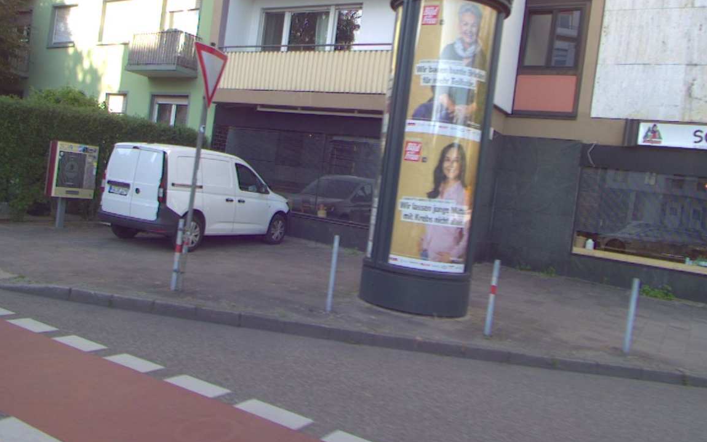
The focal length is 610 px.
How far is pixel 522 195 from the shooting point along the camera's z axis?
14.6 meters

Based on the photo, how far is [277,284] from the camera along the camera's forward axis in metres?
9.02

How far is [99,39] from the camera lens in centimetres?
1936

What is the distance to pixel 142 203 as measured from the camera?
10232 mm

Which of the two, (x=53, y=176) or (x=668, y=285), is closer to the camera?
(x=53, y=176)

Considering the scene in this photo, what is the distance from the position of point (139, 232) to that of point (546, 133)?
931 centimetres

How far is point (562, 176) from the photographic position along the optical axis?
14196mm

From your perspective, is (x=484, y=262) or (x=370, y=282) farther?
(x=484, y=262)

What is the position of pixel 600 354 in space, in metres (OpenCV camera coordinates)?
(2.94, 1.52, 7.59)

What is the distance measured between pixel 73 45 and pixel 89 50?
0.98 metres

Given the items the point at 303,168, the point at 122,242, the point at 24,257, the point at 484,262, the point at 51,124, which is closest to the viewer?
the point at 24,257

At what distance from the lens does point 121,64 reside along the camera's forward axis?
18535mm

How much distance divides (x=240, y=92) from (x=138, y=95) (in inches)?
198

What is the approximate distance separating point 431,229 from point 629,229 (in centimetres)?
734

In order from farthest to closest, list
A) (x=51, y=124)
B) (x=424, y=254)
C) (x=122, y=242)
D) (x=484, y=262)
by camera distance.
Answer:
(x=484, y=262) > (x=51, y=124) > (x=122, y=242) > (x=424, y=254)

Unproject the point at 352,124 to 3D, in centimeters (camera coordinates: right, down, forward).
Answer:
(-3, -214, 1386)

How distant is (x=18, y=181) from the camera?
11.8 m

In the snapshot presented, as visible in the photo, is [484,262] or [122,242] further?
[484,262]

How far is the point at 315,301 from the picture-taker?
8155 millimetres

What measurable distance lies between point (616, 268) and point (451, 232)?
7157mm

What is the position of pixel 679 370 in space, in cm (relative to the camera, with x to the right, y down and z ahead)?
(378, 167, 748)

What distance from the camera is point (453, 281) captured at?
321 inches

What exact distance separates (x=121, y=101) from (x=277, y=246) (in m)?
9.10
